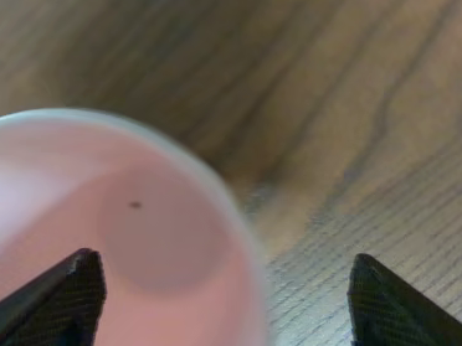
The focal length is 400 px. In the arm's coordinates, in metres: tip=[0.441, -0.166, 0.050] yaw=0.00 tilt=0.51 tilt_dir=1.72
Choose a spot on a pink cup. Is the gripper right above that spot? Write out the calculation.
Pink cup: at (163, 222)
Spot straight below the gripper: (234, 242)
Gap right in the picture ≈ -0.028 m
Gap up in the picture ≈ 0.007 m
Picture right, in the arm's axes = (cos(yaw), sin(yaw)) = (cos(0.00), sin(0.00)) = (1.000, 0.000)
Picture up, in the arm's axes = (-sin(yaw), cos(yaw)) = (0.000, 1.000)
Move = gap right × picture right + gap up × picture up = -0.028 × (1.000, 0.000) + 0.007 × (0.000, 1.000) = (-0.028, 0.007) m
Target = tip + move = (0.441, -0.166) + (-0.028, 0.007) = (0.413, -0.159) m
Distance to move = √((-0.028)² + 0.007²) = 0.029 m
Lined up (within 0.02 m)? 0.029 ≥ 0.02, so no
